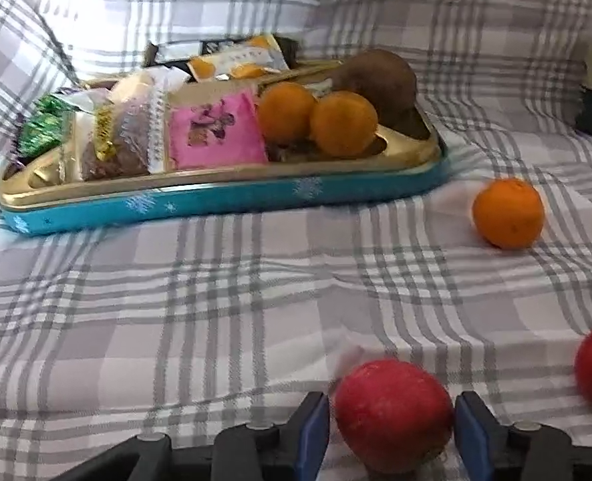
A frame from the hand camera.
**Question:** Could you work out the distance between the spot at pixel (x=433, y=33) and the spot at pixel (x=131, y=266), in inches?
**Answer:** 13.3 in.

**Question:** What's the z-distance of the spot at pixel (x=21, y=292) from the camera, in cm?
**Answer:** 25.2 cm.

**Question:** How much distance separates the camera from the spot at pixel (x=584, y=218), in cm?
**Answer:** 27.7 cm.

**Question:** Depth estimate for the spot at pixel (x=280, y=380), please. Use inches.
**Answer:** 7.7 in.

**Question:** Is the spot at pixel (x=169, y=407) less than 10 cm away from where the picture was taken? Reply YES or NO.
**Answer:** NO.

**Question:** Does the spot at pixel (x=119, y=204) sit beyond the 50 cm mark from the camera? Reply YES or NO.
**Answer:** NO.

